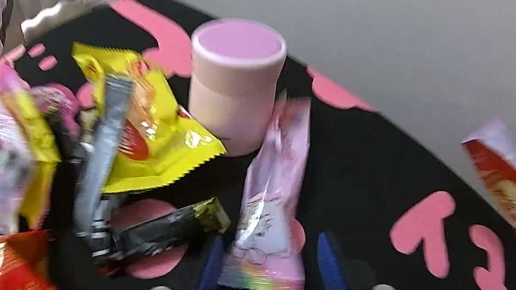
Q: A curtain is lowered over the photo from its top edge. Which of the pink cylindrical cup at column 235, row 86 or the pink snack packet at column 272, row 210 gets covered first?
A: The pink cylindrical cup.
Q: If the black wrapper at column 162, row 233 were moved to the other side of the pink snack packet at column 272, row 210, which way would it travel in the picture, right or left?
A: Right.
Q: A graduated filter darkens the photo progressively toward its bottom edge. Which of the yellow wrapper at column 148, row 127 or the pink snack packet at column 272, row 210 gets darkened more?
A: The pink snack packet.
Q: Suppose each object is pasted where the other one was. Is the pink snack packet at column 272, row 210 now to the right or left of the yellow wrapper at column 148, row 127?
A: Left.
